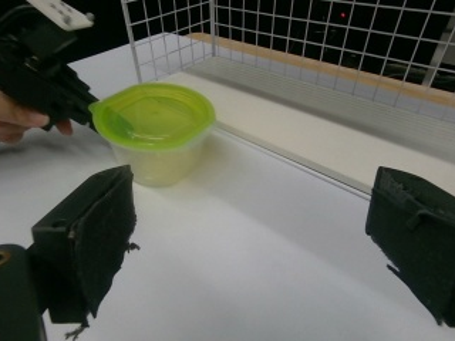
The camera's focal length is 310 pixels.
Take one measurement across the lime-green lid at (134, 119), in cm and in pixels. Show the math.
Real size ≈ 11.1 cm
Edges: (93, 125), (212, 108)
Size in pixels = √((212 - 93)² + (125 - 108)²) = 120 px
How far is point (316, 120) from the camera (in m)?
0.35
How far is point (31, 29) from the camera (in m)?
0.26
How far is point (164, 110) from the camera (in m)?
0.33
